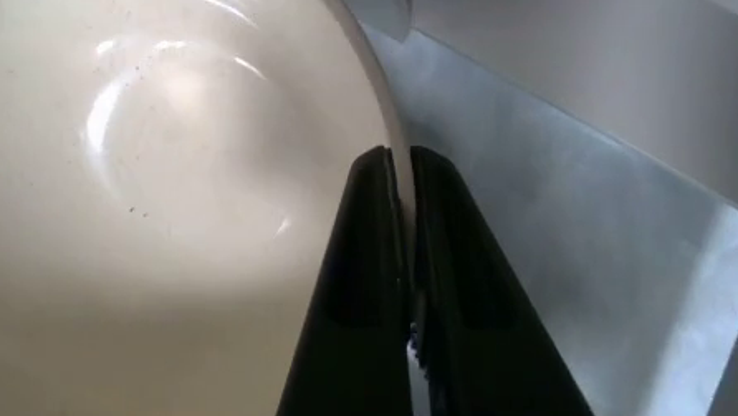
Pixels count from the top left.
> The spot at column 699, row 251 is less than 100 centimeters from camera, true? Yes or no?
Yes
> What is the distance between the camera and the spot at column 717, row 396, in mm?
495 millimeters
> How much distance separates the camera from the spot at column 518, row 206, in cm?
61.8 centimeters
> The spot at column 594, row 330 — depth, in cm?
61.6 centimeters
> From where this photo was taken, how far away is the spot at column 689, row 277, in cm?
59.8 centimeters
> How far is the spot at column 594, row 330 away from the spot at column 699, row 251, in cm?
14.2 centimeters
